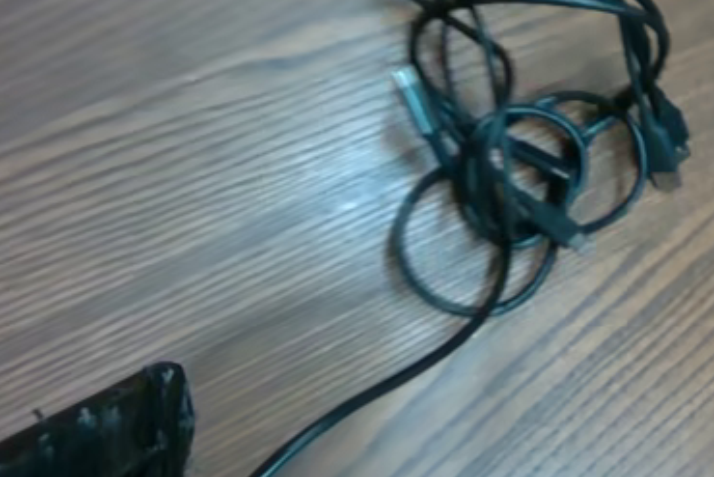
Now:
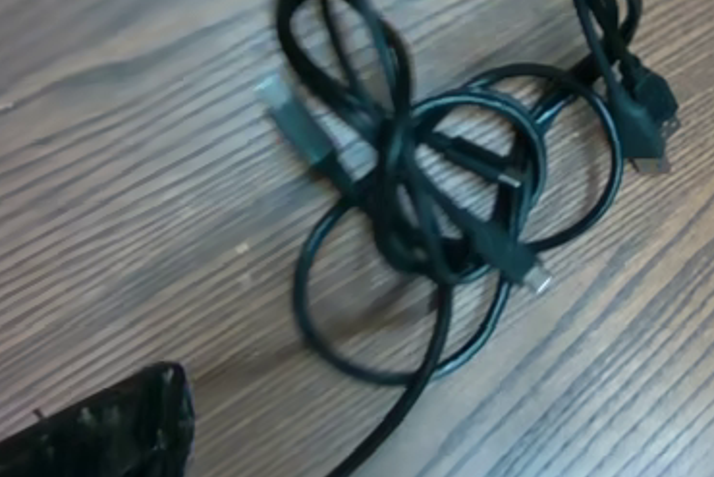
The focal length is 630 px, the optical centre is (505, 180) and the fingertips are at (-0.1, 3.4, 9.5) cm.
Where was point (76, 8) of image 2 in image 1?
[254, 17]
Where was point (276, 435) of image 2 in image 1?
[355, 359]
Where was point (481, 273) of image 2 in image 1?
[533, 241]
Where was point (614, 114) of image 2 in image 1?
[643, 132]
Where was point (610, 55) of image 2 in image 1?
[643, 86]
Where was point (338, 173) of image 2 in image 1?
[440, 148]
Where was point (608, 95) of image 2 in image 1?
[640, 116]
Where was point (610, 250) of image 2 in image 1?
[631, 245]
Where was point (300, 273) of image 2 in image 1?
[396, 226]
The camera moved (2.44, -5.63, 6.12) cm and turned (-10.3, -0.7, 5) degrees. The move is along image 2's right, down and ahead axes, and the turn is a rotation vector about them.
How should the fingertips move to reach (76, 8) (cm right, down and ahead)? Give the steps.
In image 1: (254, 17)
Lens distortion: small
Corrected for the turn = (254, 17) rotated by (10.3, 0.7, -5) degrees = (228, -86)
Disparity in x = 228 − 76 = 152 px
Pixels from centre = 228 − 505 = -277 px
Depth = (focal length × move right − pixels from centre × move ahead) / disparity = (630 × 2.44 − (-277) × 6.12) / 152 = (1537.2 − (-1695.24)) / 152 = 3232.44 / 152 = 21.3 cm
Right of the camera ≈ -14.7 cm
Down from the camera ≈ -5.9 cm
From the fingertips = (right, down, depth) − fingertips = (-14.7, -5.9, 21.3) − (-0.1, 3.4, 9.5) = (-14.6, -9.3, 11.8) cm
Between the fingers? no
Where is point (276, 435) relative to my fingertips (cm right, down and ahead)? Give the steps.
In image 1: (355, 359)
Lens distortion: small
Corrected for the turn = (355, 359) rotated by (10.3, 0.7, -5) degrees = (379, 253)
Disparity in y = 253 − 435 = -182 px
Pixels from centre = 253 − 180 = 73 px
Depth = (focal length × move down − pixels from centre × move ahead) / disparity = (630 × (-5.63) − 73 × 6.12) / (-182) = (-3546.9 − 446.76) / (-182) = -3993.66 / (-182) = 21.9 cm
Right of the camera = (x − centre x) × depth / focal length = (276 − 505) × 21.9 / 630 = -8.0 cm
Down from the camera = (y − centre y) × depth / focal length = (435 − 180) × 21.9 / 630 = 8.9 cm
From the fingertips = (right, down, depth) − fingertips = (-8.0, 8.9, 21.9) − (-0.1, 3.4, 9.5) = (-7.9, 5.5, 12.4) cm
Between the fingers? no
